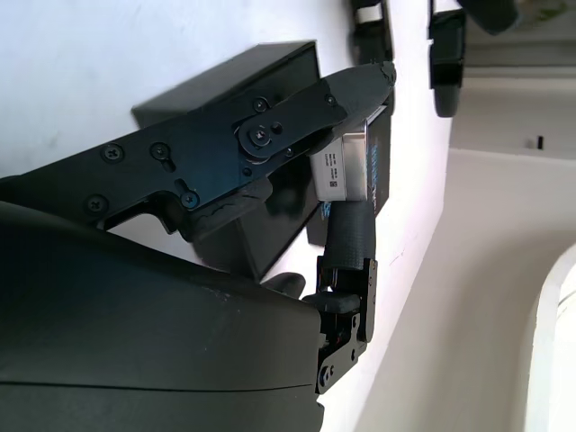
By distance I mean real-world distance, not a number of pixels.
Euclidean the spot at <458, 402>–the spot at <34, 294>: 73 centimetres
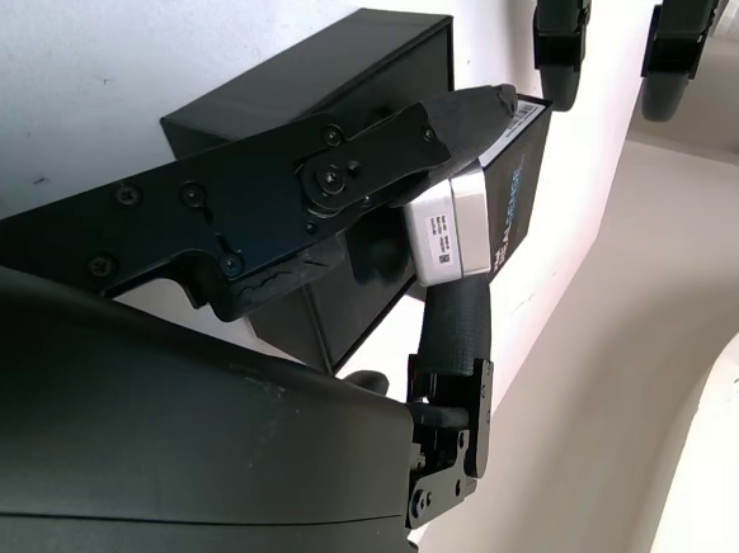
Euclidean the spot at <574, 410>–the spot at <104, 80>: 74 centimetres
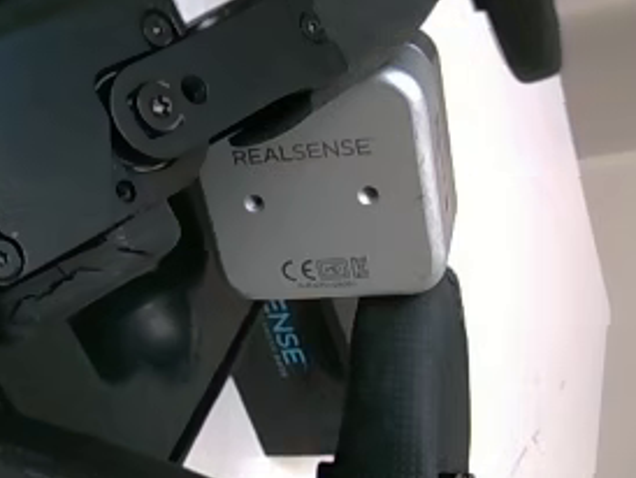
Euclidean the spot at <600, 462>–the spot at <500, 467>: 36 centimetres
